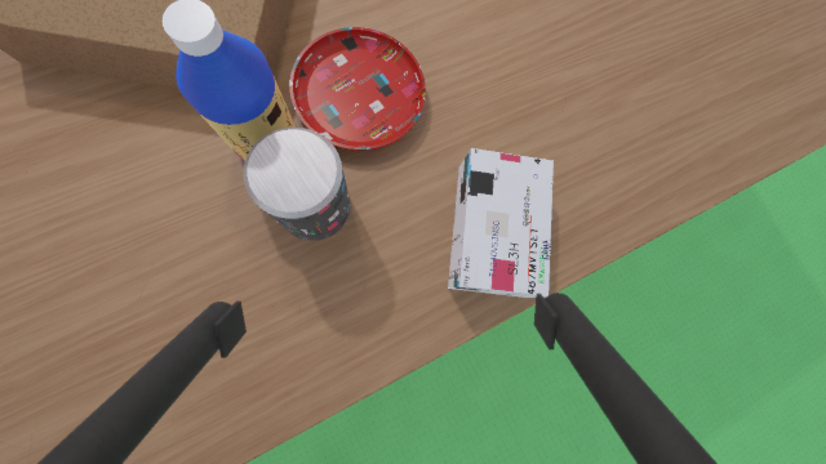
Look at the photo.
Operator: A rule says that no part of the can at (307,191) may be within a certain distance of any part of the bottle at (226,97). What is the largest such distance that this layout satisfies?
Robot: 1.8 cm
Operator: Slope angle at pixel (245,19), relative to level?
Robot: 0 deg
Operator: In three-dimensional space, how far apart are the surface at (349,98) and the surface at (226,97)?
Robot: 16.7 cm
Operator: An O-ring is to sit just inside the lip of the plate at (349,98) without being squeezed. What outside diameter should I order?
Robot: 13.9 cm
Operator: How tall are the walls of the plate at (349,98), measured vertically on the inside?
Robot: 1.5 cm
